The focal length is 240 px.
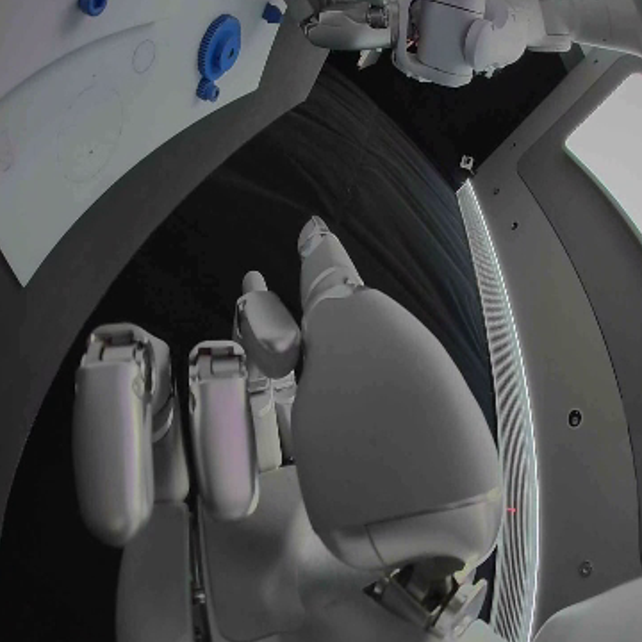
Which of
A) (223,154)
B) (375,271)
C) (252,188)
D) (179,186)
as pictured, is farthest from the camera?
(375,271)

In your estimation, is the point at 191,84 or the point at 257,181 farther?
the point at 257,181

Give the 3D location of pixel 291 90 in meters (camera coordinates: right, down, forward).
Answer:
(-0.072, -0.459, 0.490)

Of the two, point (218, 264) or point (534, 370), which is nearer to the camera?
point (218, 264)

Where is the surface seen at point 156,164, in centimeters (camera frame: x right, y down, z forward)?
(-18.8, -14.4, 21.5)

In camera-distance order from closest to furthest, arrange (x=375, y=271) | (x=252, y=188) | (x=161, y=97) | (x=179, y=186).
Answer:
(x=161, y=97)
(x=179, y=186)
(x=252, y=188)
(x=375, y=271)

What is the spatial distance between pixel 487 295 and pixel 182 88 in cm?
206.0

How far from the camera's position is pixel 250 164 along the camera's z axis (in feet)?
2.33

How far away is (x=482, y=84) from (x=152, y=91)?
3.31 m

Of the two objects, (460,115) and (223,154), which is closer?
(223,154)

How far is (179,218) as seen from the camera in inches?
19.98

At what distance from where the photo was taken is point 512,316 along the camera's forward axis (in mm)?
1359

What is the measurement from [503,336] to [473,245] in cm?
93.6

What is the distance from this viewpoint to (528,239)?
1444 mm

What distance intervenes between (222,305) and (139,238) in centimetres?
26.7

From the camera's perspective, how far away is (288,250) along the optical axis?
0.69 meters

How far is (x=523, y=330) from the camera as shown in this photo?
4.078 feet

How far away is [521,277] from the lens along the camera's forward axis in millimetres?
1396

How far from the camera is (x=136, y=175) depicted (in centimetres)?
19.2

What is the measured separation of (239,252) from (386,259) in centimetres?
64.3

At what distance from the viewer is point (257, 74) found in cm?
29.2

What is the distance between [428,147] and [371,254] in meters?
2.27

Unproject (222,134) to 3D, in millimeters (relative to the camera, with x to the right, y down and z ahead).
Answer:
(-159, -241, 325)
